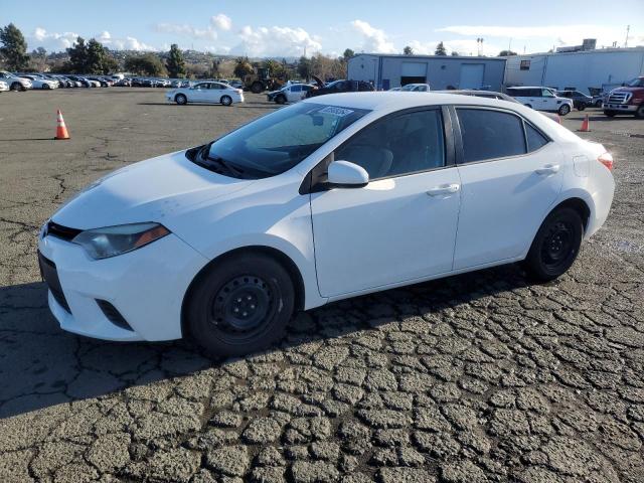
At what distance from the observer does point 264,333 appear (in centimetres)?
338

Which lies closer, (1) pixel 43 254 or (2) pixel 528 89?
(1) pixel 43 254

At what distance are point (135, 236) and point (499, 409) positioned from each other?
7.56ft

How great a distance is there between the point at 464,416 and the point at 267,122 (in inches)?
110

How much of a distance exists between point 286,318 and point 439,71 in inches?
2253

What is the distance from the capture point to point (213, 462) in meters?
2.46

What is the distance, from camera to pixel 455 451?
258 cm

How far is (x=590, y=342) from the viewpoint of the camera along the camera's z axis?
12.0 ft

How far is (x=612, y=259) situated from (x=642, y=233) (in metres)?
1.22

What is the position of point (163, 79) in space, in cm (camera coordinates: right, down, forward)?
(-2441, -2488, 7938)

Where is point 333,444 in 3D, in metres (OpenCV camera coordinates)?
(0.06, 1.03, 2.61)

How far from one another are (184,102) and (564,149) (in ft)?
105

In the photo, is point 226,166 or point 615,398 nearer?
point 615,398

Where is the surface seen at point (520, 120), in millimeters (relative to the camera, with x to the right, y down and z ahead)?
(1663, -1015, 4312)

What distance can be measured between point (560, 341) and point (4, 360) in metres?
3.71

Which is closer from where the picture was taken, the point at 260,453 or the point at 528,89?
the point at 260,453

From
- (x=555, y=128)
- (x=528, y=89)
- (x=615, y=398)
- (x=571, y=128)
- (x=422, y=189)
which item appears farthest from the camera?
(x=528, y=89)

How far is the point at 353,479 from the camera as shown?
2379mm

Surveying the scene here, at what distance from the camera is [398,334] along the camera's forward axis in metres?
3.69

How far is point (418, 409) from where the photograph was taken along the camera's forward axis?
2.89m

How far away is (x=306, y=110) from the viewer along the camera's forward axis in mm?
4215

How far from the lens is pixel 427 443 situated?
2.62 meters

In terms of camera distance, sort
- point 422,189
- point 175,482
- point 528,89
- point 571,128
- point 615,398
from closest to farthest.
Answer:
point 175,482 → point 615,398 → point 422,189 → point 571,128 → point 528,89
